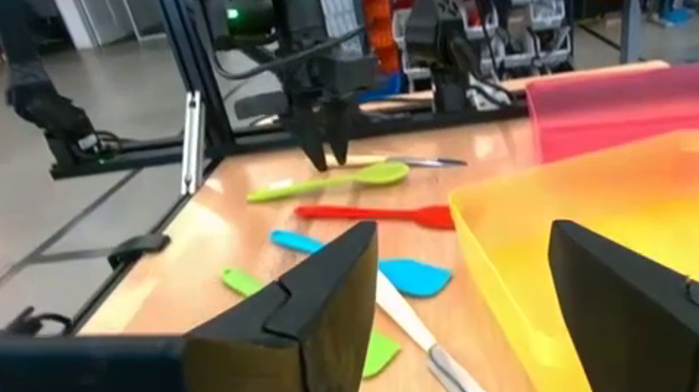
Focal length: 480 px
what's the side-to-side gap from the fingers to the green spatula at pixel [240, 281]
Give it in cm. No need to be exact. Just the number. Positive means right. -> -17
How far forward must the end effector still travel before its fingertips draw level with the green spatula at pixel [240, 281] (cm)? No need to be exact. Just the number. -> 28
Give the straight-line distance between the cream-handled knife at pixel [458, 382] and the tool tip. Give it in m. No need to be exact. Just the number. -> 0.24
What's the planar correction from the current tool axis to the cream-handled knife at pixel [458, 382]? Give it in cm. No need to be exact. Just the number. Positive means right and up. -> [2, -19]
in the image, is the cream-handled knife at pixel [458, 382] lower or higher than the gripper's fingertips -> lower
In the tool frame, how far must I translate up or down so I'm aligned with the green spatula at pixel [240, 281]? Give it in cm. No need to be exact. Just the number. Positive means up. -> -20
